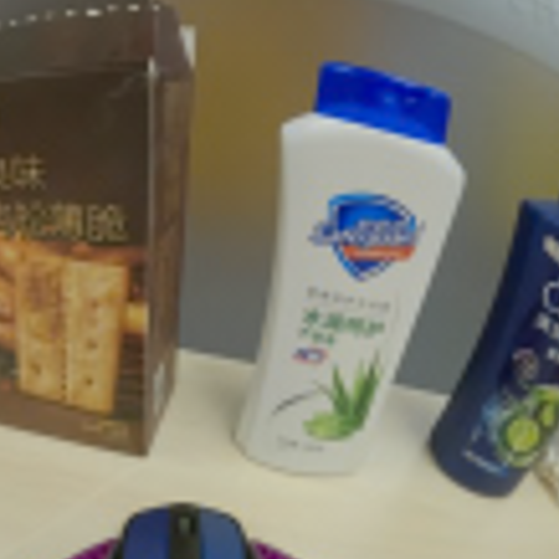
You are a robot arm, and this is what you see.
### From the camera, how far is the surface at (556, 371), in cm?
The depth is 19.8 cm.

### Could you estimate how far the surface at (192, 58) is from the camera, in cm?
19.6 cm or so.

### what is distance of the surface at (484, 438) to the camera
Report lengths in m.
About 0.227 m.

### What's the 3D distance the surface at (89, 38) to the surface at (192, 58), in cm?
Close to 6.9 cm.

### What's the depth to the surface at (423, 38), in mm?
Around 309 mm.

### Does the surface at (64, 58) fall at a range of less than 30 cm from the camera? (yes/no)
Yes.

